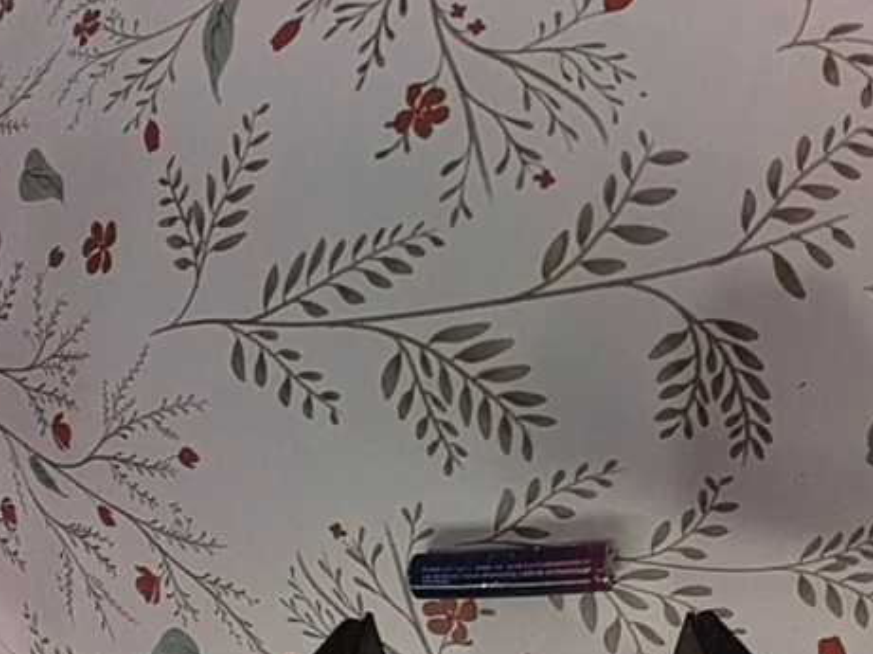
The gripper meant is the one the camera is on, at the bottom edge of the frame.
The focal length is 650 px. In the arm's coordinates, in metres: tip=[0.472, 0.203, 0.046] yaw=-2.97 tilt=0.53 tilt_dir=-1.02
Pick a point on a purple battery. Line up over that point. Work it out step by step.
Purple battery: at (567, 565)
Where the gripper would land: (556, 585)
Offset right in the picture ≈ 0.002 m
Offset up in the picture ≈ 0.005 m
Picture right, in the arm's axes = (cos(yaw), sin(yaw)) = (cos(-2.97), sin(-2.97)) = (-0.985, -0.171)
Picture up, in the arm's axes = (-sin(yaw), cos(yaw)) = (0.171, -0.985)
Move = offset right · picture right + offset up · picture up = 0.002 · (-0.985, -0.171) + 0.005 · (0.171, -0.985) = (-0.001, -0.005) m
New position = tip + move = (0.472, 0.203) + (-0.001, -0.005) = (0.471, 0.198) m
Length of the move = √((-0.001)² + (-0.005)²) = 0.005 m
Lined up before moving (within 0.02 m)? 0.005 < 0.02, so yes
